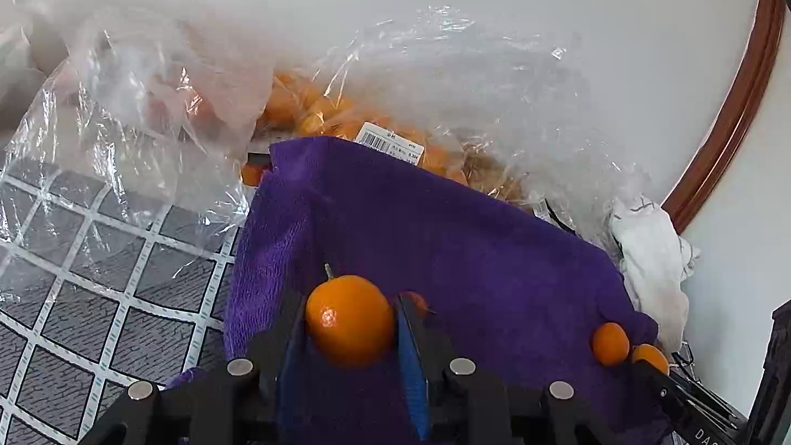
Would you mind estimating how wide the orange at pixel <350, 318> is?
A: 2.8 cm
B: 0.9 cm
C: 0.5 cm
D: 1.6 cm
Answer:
A
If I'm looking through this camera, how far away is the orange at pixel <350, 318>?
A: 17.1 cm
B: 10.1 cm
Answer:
B
